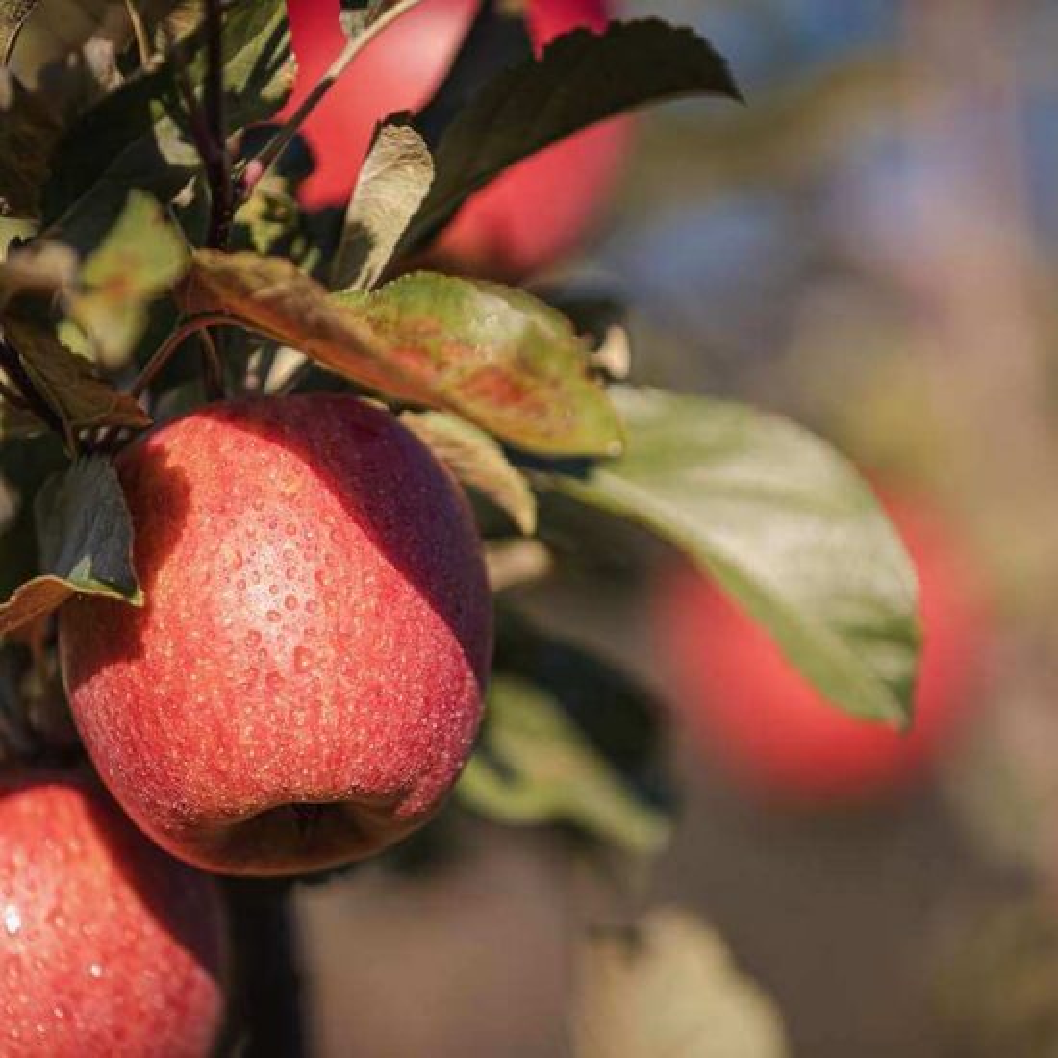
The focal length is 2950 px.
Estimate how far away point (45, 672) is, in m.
0.55
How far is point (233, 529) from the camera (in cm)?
48.4
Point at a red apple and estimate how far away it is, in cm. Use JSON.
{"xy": [283, 637], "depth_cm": 47.9}
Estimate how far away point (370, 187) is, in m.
0.50
